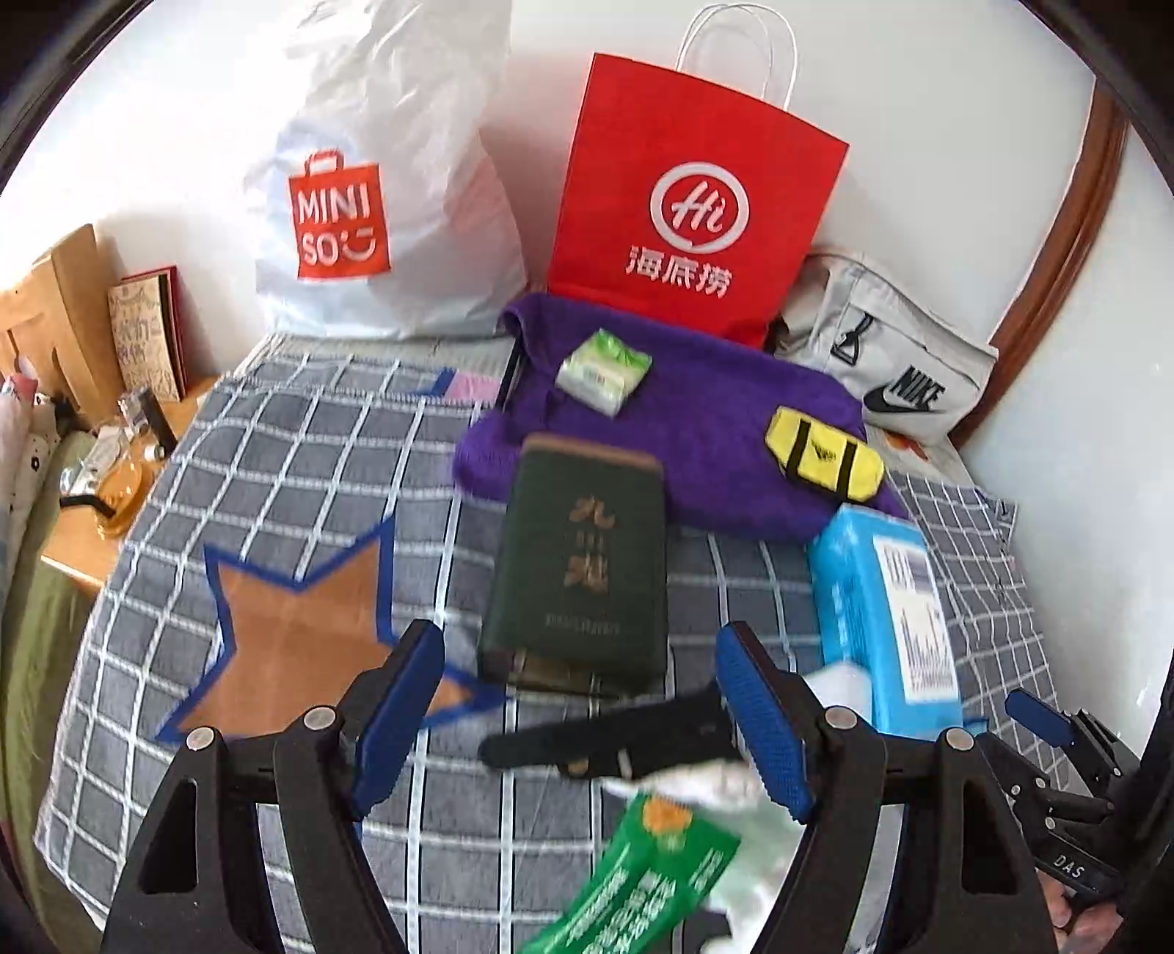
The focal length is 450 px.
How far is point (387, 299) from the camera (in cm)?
29.9
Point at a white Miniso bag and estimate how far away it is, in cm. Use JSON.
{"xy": [367, 199], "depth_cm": 22.3}
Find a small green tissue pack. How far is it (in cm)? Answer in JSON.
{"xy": [604, 369], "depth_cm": 33.8}
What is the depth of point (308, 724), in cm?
6.5
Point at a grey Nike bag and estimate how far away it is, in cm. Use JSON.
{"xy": [888, 360], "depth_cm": 38.9}
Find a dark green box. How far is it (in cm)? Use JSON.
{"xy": [584, 566], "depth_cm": 19.5}
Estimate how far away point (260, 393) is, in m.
0.282
